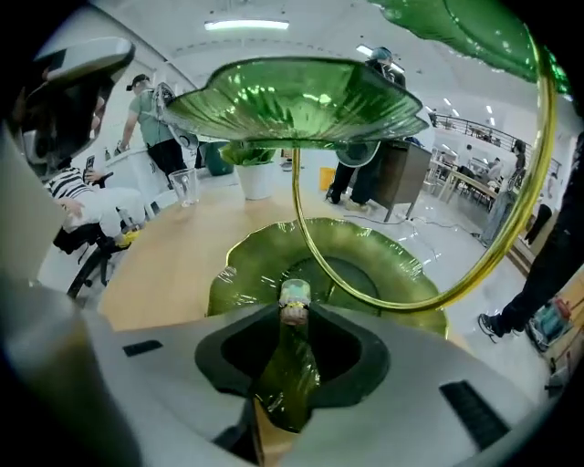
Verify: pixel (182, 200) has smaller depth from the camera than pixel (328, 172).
yes
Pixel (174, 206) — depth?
36.7 centimeters
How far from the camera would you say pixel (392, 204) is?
113.0 centimeters
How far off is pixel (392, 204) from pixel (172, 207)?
155.1 centimeters
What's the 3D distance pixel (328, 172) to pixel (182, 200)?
179.4 centimeters
